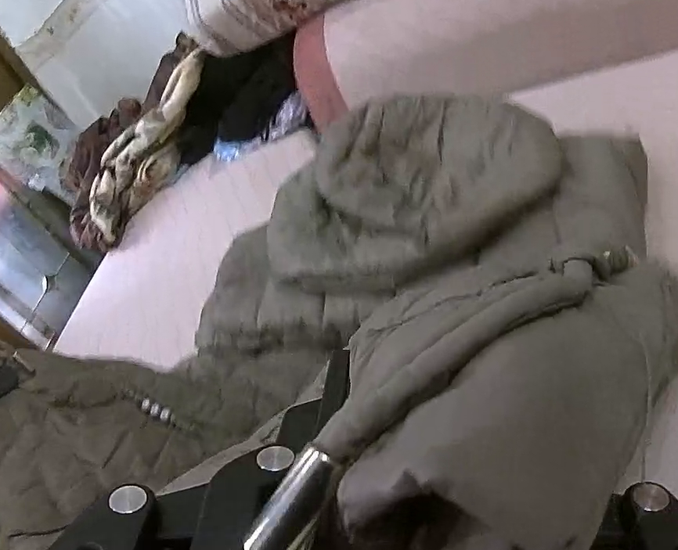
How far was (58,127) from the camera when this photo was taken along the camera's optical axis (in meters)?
1.190

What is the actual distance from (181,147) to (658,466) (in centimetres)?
106.4

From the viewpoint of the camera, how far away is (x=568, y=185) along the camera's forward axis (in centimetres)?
34.1

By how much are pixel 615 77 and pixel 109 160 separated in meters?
1.025

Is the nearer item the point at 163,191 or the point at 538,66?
the point at 538,66

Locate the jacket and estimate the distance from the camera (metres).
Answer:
(429, 184), 0.394 metres

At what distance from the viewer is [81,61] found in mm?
1197

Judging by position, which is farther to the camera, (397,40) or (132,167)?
(132,167)

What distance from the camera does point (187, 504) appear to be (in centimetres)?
7.7

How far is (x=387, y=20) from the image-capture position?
0.675 metres

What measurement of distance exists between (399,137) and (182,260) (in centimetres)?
46.2

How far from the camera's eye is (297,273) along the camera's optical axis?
0.404m

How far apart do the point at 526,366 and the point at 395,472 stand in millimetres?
28

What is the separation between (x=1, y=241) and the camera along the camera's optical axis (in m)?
1.090

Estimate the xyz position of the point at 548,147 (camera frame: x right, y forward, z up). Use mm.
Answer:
(172, 361, 104)

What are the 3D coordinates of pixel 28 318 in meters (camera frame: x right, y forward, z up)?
(-0.864, 1.132, -0.133)

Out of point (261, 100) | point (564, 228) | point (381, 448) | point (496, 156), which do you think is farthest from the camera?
point (261, 100)

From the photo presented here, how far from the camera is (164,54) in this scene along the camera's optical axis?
111.4cm
